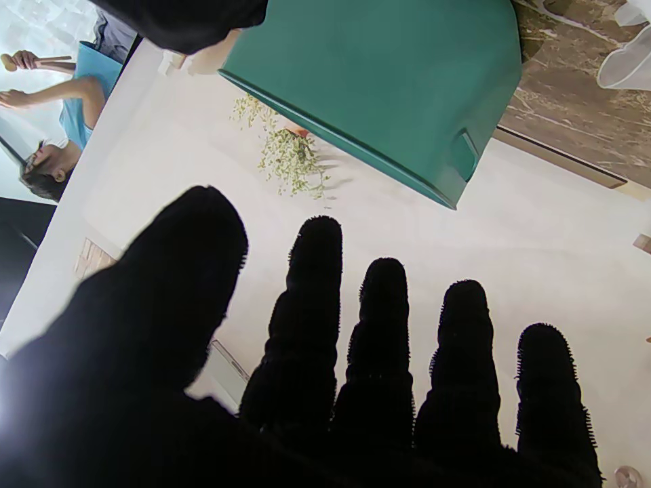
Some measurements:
### Which is closest to the camera between the spot at (395, 230) and the spot at (171, 167)?
The spot at (395, 230), by the look of it.

### Is the spot at (582, 167) nearer the camera than the spot at (100, 147) is?
Yes

### what is distance of the spot at (558, 65) to the camera
I need it in meters.
0.304 m from the camera.

### camera to the spot at (29, 137) distance pls
I need it in meters.
1.985 m from the camera.

### How far is the spot at (378, 118) from me, looking through this camera? I need it in meters.
That's 0.261 m.

